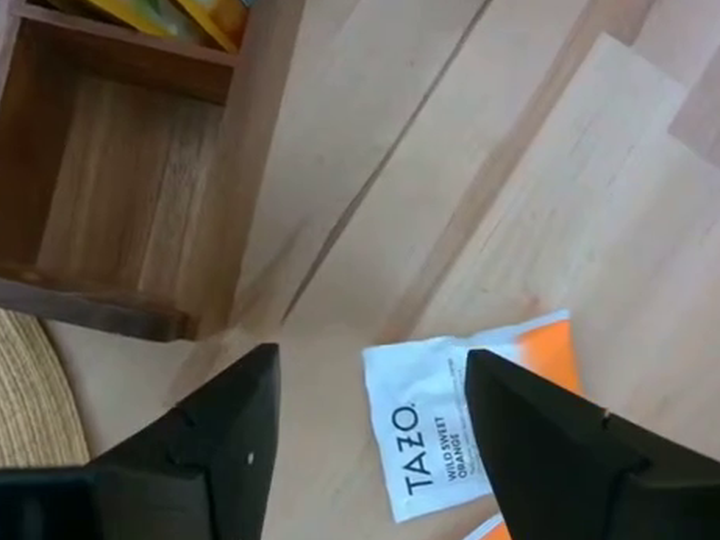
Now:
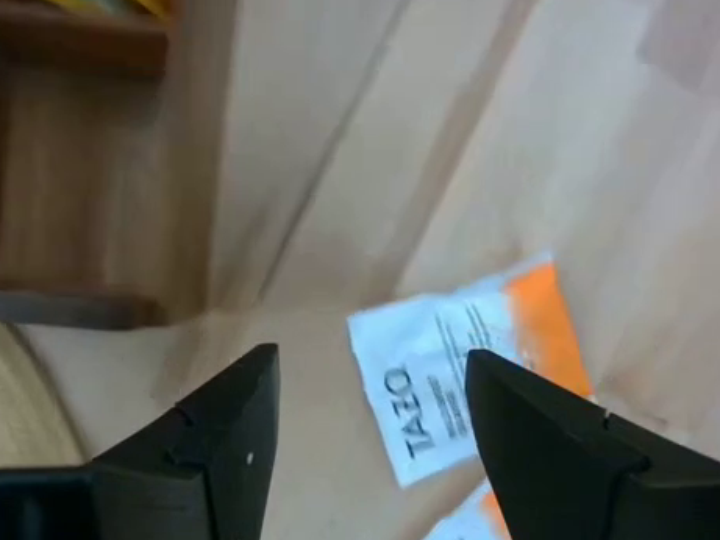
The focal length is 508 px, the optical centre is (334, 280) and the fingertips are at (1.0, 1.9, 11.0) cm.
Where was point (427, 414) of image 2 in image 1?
[430, 455]
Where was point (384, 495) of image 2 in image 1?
[379, 527]
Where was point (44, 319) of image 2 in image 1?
[79, 319]
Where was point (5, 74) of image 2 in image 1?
[73, 81]
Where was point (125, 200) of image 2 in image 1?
[168, 213]
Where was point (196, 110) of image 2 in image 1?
[250, 139]
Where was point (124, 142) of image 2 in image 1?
[175, 158]
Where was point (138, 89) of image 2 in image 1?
[196, 111]
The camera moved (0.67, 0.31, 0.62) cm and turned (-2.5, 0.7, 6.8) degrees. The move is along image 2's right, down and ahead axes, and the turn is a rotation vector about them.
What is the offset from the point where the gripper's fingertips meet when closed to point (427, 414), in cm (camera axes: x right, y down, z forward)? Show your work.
Match in image 1: (430, 455)
Lens distortion: small
Without the rotation = (430, 455) rotated by (2.5, -0.7, -6.8) degrees = (441, 418)
Shift in x = 441 - 427 = 14 px
Pixels from centre = 441 - 334 = 107 px
Depth = (focal length · move right - pixels from centre · move ahead) / shift = (508 · 0.67 - 107 · 0.62) / 14 = (340.36 - 66.34) / 14 = 274.02 / 14 = 19.6 cm
Right of the camera = (x - centre x) · depth / focal length = (427 - 334) · 19.6 / 508 = 3.6 cm
Down from the camera = (y - centre y) · depth / focal length = (414 - 280) · 19.6 / 508 = 5.2 cm
From the fingertips = (right, down, depth) - fingertips = (3.6, 5.2, 19.6) - (1.0, 1.9, 11.0) = (2.6, 3.3, 8.6) cm
Between the fingers? no
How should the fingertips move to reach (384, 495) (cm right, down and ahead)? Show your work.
Match in image 1: (379, 527)
Lens distortion: small
Without the rotation = (379, 527) rotated by (2.5, -0.7, -6.8) degrees = (399, 493)
Shift in x = 399 - 384 = 15 px
Pixels from centre = 399 - 334 = 65 px
Depth = (focal length · move right - pixels from centre · move ahead) / shift = (508 · 0.67 - 65 · 0.62) / 15 = (340.36 - 40.3) / 15 = 300.06 / 15 = 20.0 cm
Right of the camera = (x - centre x) · depth / focal length = (384 - 334) · 20.0 / 508 = 2.0 cm
Down from the camera = (y - centre y) · depth / focal length = (495 - 280) · 20.0 / 508 = 8.5 cm
From the fingertips = (right, down, depth) - fingertips = (2.0, 8.5, 20.0) - (1.0, 1.9, 11.0) = (1.0, 6.6, 9.0) cm
Between the fingers? no
